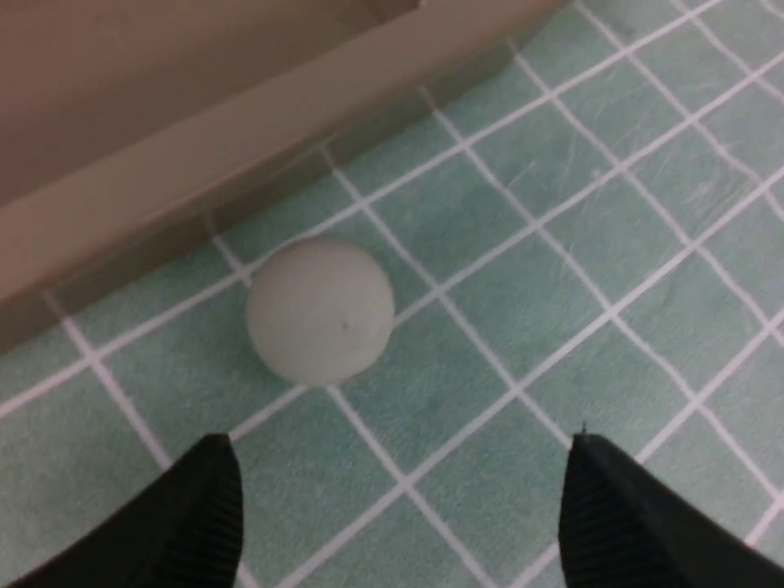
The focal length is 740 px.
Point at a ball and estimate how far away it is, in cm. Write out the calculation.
Pixel: (321, 311)
Opposite edges: (254, 349), (385, 271)
Size in the image = sqrt((385 - 254)^2 + (349 - 271)^2) = 152 px
True size: about 4.0 cm
Depth = focal length * true size / size in the image = 740 * 4.0 / 152 = 19.5 cm
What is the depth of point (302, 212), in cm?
23.5
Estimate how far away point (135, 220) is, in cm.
12.0
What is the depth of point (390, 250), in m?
0.24
